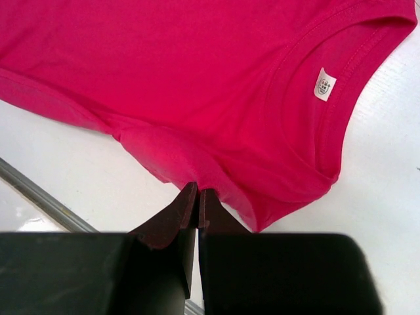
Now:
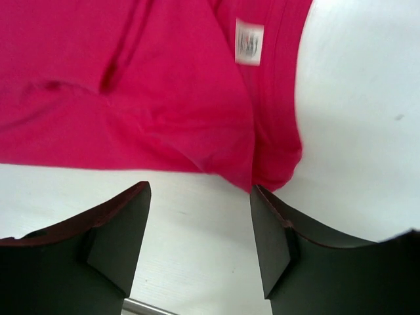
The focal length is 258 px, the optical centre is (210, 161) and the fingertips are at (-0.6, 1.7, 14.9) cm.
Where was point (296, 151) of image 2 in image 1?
[333, 175]
